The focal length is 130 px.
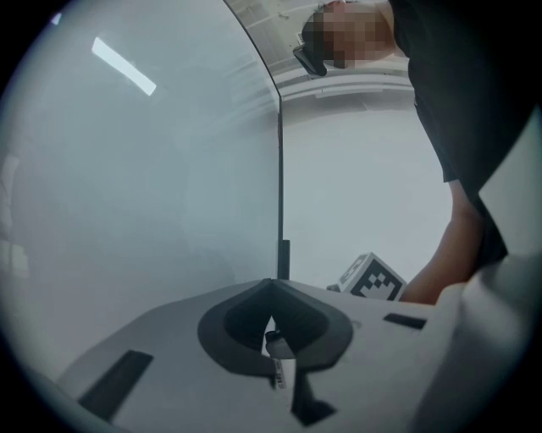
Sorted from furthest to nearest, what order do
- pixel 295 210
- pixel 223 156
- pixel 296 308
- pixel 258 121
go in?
1. pixel 295 210
2. pixel 258 121
3. pixel 223 156
4. pixel 296 308

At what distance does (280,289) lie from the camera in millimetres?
94

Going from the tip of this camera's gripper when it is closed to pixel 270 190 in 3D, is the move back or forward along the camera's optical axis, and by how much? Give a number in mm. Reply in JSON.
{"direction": "forward", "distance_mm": 147}

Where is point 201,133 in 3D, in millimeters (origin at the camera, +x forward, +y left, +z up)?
(107, 70, 85)

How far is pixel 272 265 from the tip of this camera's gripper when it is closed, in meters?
0.14

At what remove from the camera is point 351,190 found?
0.91m

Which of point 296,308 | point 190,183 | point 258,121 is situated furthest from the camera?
point 258,121

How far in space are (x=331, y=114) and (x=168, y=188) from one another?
1794 millimetres

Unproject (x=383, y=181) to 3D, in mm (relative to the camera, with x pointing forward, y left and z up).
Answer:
(806, -898, 282)

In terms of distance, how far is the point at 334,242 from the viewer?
34.17 inches

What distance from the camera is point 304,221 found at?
1.00 m

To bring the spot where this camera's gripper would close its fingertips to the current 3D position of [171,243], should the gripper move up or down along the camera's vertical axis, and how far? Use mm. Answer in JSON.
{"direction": "up", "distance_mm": 33}

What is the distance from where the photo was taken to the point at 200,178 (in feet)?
0.35

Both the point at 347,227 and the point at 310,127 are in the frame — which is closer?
the point at 347,227

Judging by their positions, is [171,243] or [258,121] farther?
[258,121]

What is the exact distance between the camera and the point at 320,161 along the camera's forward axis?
109.0cm

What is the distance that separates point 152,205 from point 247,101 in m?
0.24

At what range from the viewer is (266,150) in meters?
0.25

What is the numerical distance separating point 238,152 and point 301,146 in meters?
1.30

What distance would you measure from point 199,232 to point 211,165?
0.229 feet

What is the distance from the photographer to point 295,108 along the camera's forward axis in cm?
145.2

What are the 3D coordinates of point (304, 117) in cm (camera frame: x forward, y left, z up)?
(133.6, -42.3, 125.3)

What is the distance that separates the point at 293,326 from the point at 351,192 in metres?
1.07

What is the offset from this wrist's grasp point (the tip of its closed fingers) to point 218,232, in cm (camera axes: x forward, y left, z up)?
(1.8, 6.2, 3.6)

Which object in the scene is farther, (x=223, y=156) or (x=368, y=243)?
(x=368, y=243)

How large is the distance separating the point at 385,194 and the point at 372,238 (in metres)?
0.37

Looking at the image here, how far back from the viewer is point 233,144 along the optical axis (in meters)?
0.15
